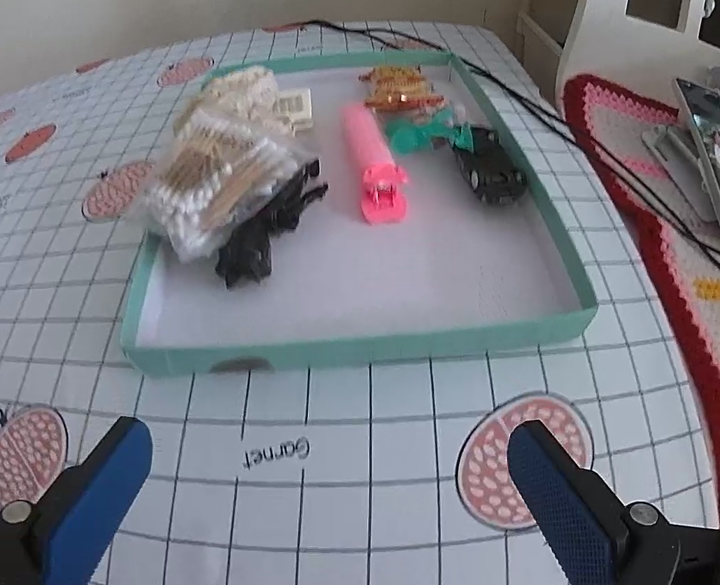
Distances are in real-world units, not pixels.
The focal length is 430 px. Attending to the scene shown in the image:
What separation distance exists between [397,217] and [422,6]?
0.482 meters

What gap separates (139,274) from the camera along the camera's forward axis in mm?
202

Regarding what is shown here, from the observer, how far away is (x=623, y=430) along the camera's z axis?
181mm

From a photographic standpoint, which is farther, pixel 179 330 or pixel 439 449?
pixel 179 330

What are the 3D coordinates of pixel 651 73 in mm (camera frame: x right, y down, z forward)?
(303, -221, 323)

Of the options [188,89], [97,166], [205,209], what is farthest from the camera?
[188,89]

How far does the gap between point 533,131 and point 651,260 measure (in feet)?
0.491

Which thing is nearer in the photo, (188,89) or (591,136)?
(591,136)

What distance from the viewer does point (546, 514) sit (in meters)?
0.082

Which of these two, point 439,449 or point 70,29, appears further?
point 70,29

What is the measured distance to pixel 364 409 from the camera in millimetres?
194

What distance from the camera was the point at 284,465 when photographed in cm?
17.7

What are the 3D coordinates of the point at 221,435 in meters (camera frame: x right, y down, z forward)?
(-0.064, 0.067, 0.185)

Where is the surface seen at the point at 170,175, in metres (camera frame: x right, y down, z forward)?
(-0.096, -0.060, 0.199)

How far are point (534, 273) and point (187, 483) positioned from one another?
0.214m

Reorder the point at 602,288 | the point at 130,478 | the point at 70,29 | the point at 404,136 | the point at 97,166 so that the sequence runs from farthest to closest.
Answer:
1. the point at 70,29
2. the point at 97,166
3. the point at 404,136
4. the point at 602,288
5. the point at 130,478

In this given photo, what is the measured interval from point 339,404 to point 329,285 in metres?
0.068

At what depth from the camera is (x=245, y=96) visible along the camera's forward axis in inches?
9.21

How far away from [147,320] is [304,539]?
13.6 cm

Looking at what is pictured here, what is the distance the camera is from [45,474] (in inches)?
6.45

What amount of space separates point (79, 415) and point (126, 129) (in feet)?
0.945

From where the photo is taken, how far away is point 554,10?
0.505 metres

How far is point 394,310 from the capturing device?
0.734 ft
